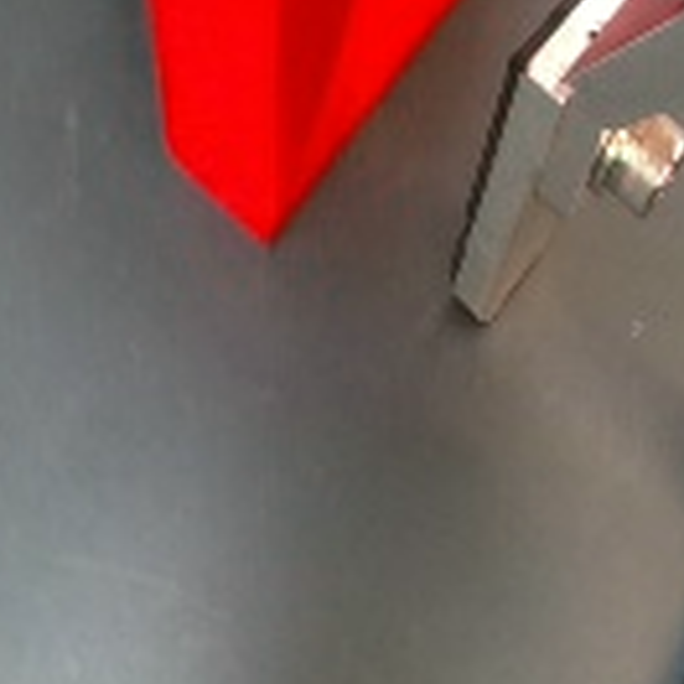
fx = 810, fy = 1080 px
camera-to-point x=329, y=655 distance:
4.5 inches
point x=629, y=220 to point x=95, y=406 depth separation:
0.9 inches
point x=33, y=158 z distance from camera:
5.4 inches
